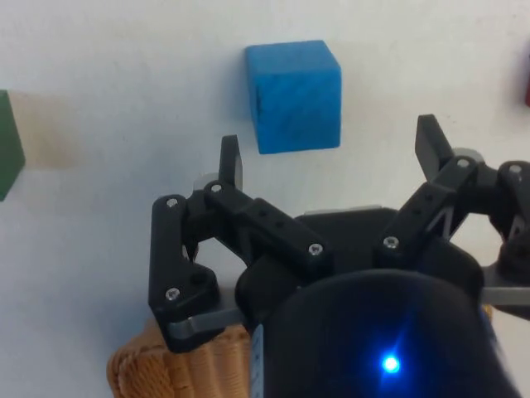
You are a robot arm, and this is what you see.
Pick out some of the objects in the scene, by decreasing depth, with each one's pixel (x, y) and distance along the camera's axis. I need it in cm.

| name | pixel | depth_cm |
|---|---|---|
| brown wicker basket | [143, 367] | 40.9 |
| green block | [12, 154] | 31.5 |
| blue cube | [295, 89] | 26.9 |

